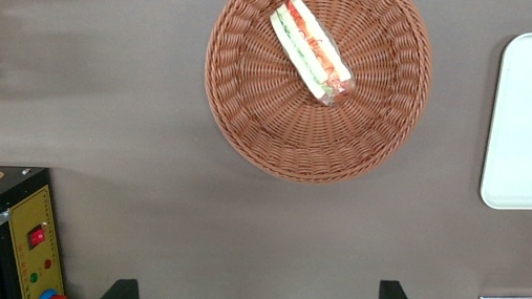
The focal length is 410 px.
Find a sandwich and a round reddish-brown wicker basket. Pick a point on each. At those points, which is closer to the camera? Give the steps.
Sandwich: pixel (311, 51), depth ≈ 47.3 cm
Round reddish-brown wicker basket: pixel (248, 121), depth ≈ 57.8 cm
Compare the depths: 47.3 < 57.8
Closer to the camera: sandwich
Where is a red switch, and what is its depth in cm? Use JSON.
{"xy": [37, 236], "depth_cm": 58.5}
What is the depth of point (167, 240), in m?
0.654
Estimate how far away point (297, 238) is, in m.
0.658
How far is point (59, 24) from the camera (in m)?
0.554
